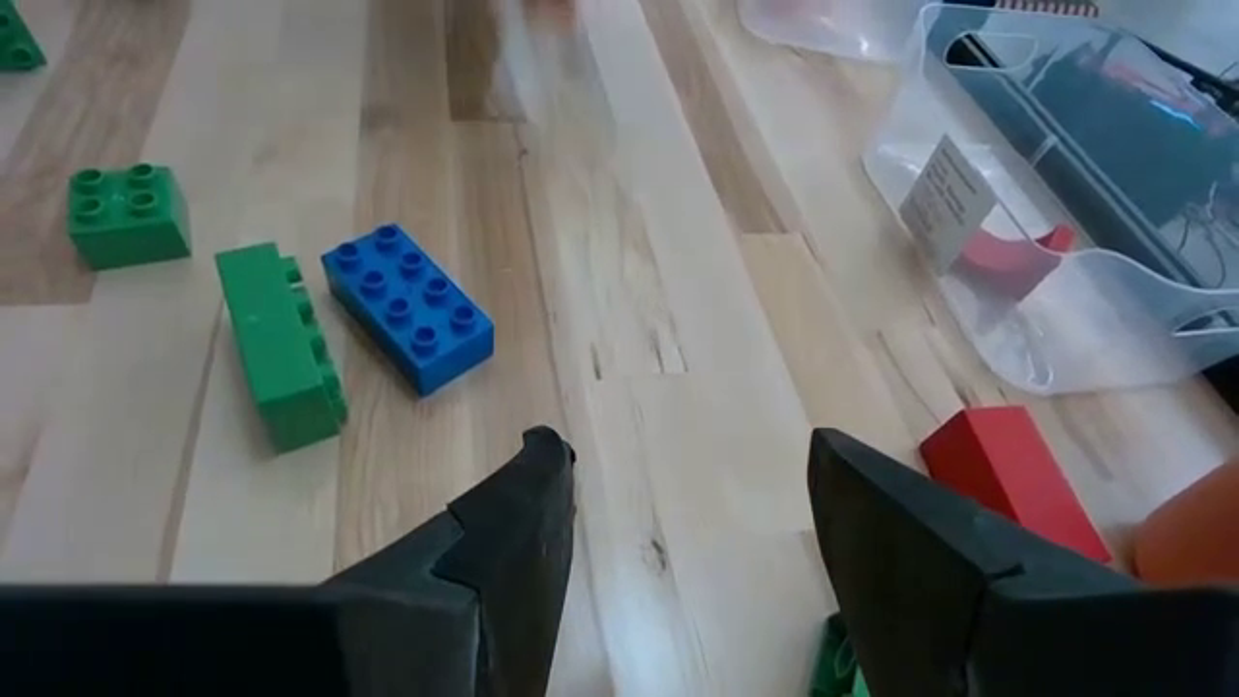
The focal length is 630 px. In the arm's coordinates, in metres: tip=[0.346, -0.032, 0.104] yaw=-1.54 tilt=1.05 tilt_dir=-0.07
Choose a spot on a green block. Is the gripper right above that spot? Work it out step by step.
Green block: pixel (281, 347)
Where the gripper would land: (603, 635)
Error right in the picture: about -0.109 m
Error up in the picture: about 0.069 m
Picture right, in the arm's axes = (cos(yaw), sin(yaw)) = (cos(-1.54), sin(-1.54)) = (0.031, -1.000)
Picture up, in the arm's axes = (-sin(yaw), cos(yaw)) = (1.000, 0.031)
Move = error right * picture right + error up * picture up = -0.109 * (0.031, -1.000) + 0.069 * (1.000, 0.031) = (0.066, 0.111) m
Target = tip + move = (0.346, -0.032) + (0.066, 0.111) = (0.412, 0.079) m
Length of the move = sqrt(0.066^2 + 0.111^2) = 0.129 m
Lined up (within 0.02 m)? 0.129 >= 0.02, so no
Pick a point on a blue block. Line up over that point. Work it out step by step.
Blue block: pixel (405, 306)
Where the gripper would land: (603, 635)
Error right in the picture: about -0.078 m
Error up in the picture: about 0.100 m
Picture right, in the arm's axes = (cos(yaw), sin(yaw)) = (cos(-1.54), sin(-1.54)) = (0.031, -1.000)
Picture up, in the arm's axes = (-sin(yaw), cos(yaw)) = (1.000, 0.031)
Move = error right * picture right + error up * picture up = -0.078 * (0.031, -1.000) + 0.100 * (1.000, 0.031) = (0.098, 0.081) m
Target = tip + move = (0.346, -0.032) + (0.098, 0.081) = (0.444, 0.049) m
Length of the move = sqrt(0.098^2 + 0.081^2) = 0.127 m
Lined up before moving (within 0.02 m)? 0.127 >= 0.02, so no
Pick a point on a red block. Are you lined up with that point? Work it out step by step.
Red block: pixel (1007, 475)
Where the gripper would land: (603, 635)
Error right in the picture: about 0.139 m
Error up in the picture: about 0.052 m
Picture right, in the arm's axes = (cos(yaw), sin(yaw)) = (cos(-1.54), sin(-1.54)) = (0.031, -1.000)
Picture up, in the arm's axes = (-sin(yaw), cos(yaw)) = (1.000, 0.031)
Move = error right * picture right + error up * picture up = 0.139 * (0.031, -1.000) + 0.052 * (1.000, 0.031) = (0.056, -0.137) m
Target = tip + move = (0.346, -0.032) + (0.056, -0.137) = (0.402, -0.169) m
Length of the move = sqrt(0.056^2 + (-0.137)^2) = 0.148 m
Lined up (within 0.02 m)? 0.148 >= 0.02, so no
